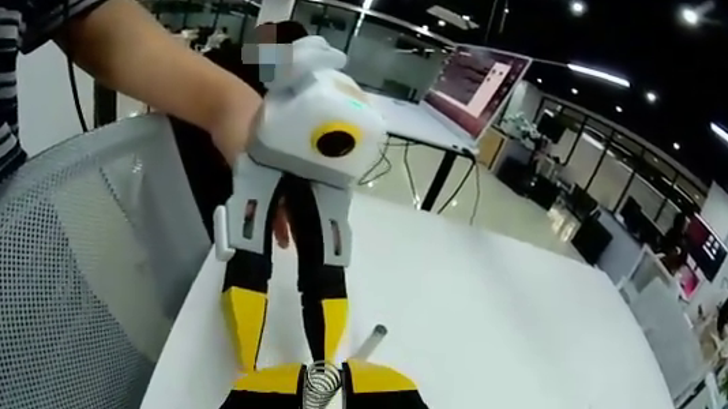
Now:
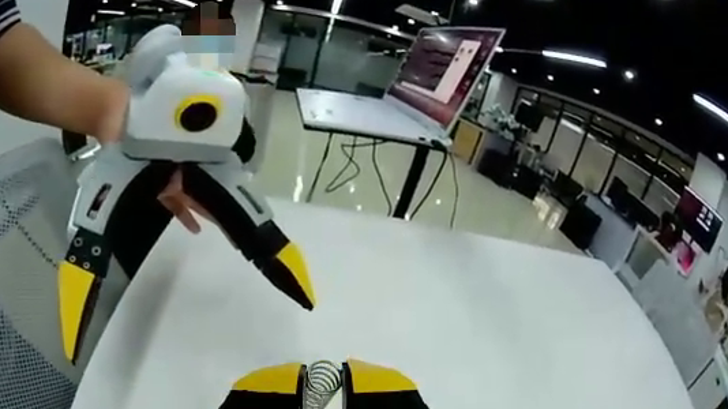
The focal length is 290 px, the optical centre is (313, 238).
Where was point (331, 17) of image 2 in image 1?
[362, 11]
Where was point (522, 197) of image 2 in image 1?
[538, 206]
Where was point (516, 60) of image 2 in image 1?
[541, 70]
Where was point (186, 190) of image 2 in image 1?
moved
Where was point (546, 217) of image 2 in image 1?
[559, 229]
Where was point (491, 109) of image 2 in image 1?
[514, 117]
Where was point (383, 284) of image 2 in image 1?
[418, 263]
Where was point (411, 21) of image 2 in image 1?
[441, 22]
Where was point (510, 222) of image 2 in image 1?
[524, 230]
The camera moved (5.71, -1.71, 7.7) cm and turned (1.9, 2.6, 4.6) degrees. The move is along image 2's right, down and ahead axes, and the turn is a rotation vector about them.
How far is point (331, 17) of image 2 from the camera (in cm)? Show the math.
Same point in image 1: (362, 11)
Lens distortion: too large to triangulate
Estimated depth: about 410.1 cm
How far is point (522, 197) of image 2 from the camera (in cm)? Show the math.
Same point in image 1: (538, 206)
Lens distortion: too large to triangulate
Estimated depth: about 403.6 cm
